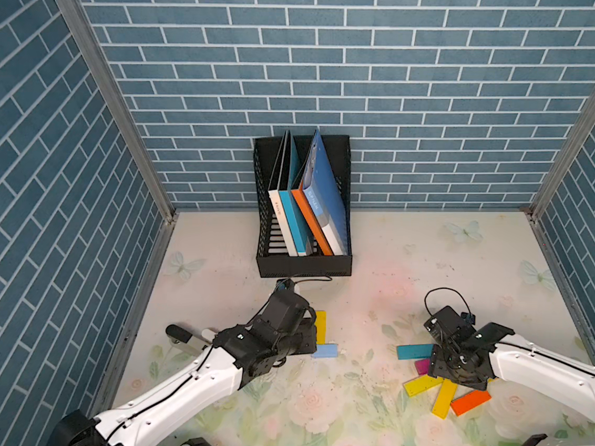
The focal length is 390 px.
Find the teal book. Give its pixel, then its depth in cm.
(294, 212), 89.8 cm
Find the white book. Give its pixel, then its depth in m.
(276, 198), 0.860 m
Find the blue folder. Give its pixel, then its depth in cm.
(324, 194), 104.5 cm
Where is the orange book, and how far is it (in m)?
(301, 198), 0.878 m
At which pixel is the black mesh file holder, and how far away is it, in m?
(272, 255), 1.097 m
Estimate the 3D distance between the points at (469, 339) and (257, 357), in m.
0.347
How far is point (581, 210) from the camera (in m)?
1.064
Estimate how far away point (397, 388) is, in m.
0.883
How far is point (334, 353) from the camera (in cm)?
92.5
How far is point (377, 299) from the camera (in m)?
1.059
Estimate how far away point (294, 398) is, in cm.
86.6
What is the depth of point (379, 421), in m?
0.837
